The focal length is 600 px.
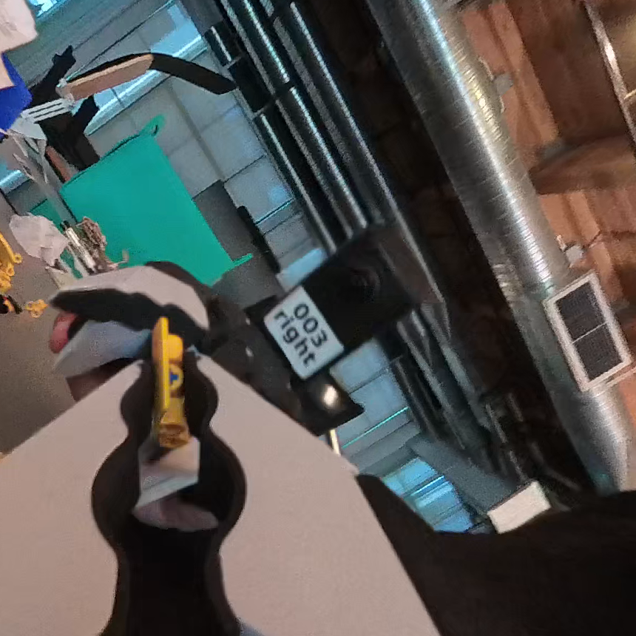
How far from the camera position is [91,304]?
0.607ft

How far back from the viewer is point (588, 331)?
4.173 m

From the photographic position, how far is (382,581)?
0.076 metres

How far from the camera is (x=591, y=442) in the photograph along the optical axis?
4616mm

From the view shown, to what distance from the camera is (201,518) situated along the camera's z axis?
0.276 meters

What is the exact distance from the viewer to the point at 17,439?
0.300 meters
